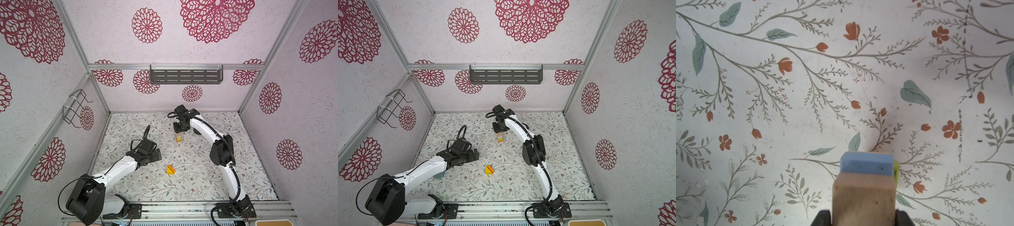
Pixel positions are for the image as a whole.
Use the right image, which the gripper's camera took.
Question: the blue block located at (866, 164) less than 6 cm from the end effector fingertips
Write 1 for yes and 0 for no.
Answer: 1

